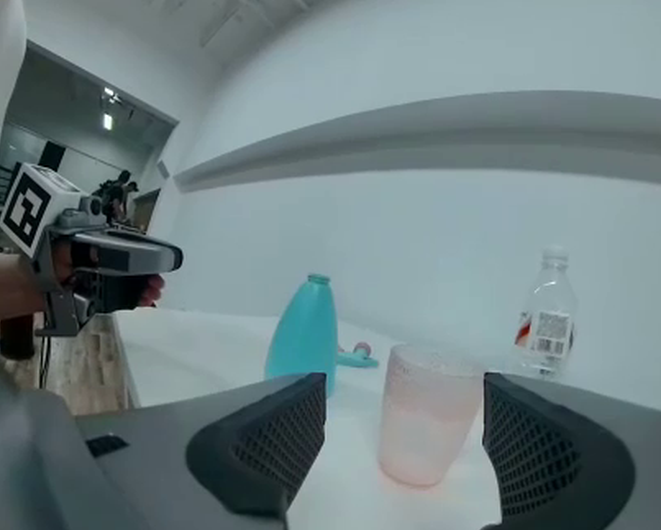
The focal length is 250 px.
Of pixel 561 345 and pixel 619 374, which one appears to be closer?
pixel 561 345

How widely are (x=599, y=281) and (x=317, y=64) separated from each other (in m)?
1.585

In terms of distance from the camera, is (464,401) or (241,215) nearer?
(464,401)

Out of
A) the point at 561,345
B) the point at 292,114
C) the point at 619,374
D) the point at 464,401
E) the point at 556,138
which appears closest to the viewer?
the point at 464,401

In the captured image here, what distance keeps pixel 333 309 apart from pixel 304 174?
3.475ft

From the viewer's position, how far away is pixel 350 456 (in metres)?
0.182

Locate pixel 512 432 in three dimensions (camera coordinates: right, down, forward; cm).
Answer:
(5.6, 5.8, 5.9)

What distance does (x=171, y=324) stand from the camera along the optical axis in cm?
41.0

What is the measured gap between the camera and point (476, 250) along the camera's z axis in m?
0.611

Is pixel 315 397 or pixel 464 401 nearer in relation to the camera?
pixel 315 397

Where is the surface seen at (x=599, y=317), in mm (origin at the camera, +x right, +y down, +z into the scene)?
(622, 138, 364)

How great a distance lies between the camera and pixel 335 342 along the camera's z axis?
293 millimetres

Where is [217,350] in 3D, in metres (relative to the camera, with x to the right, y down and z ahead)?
(-0.171, 0.124, 0.364)

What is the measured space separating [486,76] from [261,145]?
1175 millimetres

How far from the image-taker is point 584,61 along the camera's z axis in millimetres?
317

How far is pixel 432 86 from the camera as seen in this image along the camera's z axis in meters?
0.635

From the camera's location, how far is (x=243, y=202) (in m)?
1.599

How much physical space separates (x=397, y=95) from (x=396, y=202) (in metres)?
0.373

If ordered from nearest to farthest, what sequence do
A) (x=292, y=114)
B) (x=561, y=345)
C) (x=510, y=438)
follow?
(x=510, y=438)
(x=561, y=345)
(x=292, y=114)

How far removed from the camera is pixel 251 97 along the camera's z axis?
1.683 metres

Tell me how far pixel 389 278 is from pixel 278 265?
1.969 feet

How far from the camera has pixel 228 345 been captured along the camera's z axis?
395 mm

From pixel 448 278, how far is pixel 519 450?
66.1cm
